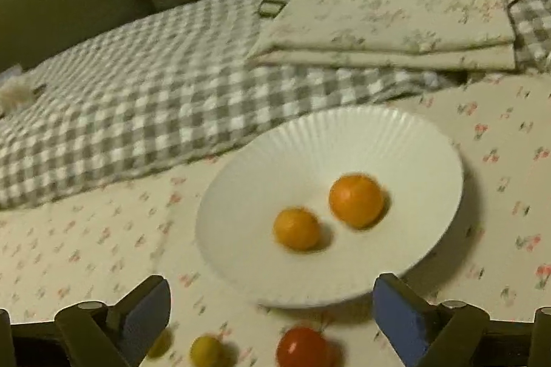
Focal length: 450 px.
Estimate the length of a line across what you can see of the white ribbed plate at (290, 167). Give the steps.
Physical span: about 20.4 cm
Opposite edges: (213, 270), (447, 139)
Span in the image = sqrt((447 - 213)^2 + (270 - 139)^2) = 268 px
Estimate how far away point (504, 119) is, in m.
0.363
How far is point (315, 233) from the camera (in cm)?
33.8
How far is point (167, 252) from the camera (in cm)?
40.3
